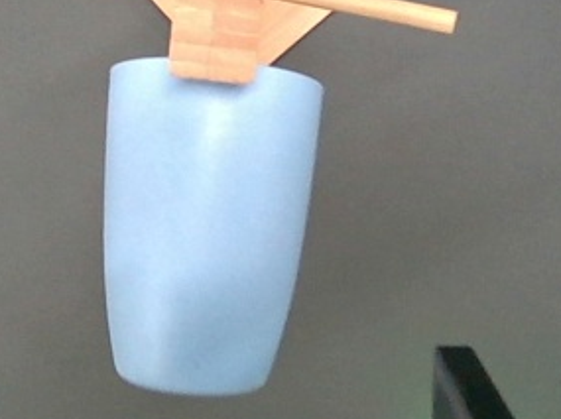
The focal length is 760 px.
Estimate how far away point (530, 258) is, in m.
0.61
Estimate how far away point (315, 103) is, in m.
0.27
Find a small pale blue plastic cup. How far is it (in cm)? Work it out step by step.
Location: (207, 160)
Edge pixels: (105, 219), (301, 237)
Size in pixels = sqrt((301 - 105)^2 + (237 - 219)^2) = 197 px
Actual size ≈ 6.7 cm
Distance = focal length * actual size / size in pixels = 760 * 6.7 / 197 = 25.8 cm
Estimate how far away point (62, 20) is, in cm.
55.8
